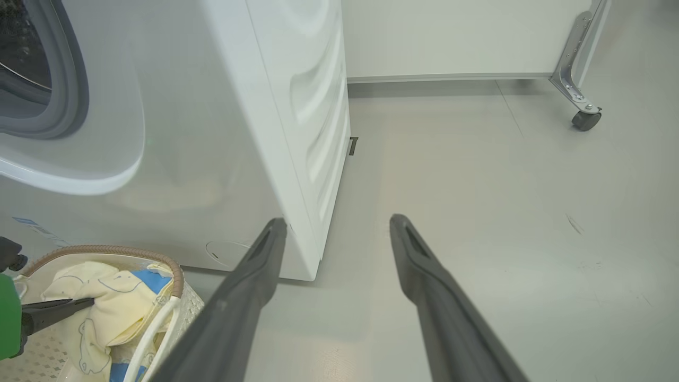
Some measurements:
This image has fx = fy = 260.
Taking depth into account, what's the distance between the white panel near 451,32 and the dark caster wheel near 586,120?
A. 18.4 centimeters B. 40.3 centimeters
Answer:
B
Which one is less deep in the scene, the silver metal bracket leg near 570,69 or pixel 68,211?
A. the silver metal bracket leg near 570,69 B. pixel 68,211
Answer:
B
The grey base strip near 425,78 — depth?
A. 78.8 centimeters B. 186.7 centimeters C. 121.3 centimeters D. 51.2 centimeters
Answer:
A
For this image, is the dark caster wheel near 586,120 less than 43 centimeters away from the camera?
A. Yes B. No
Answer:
B
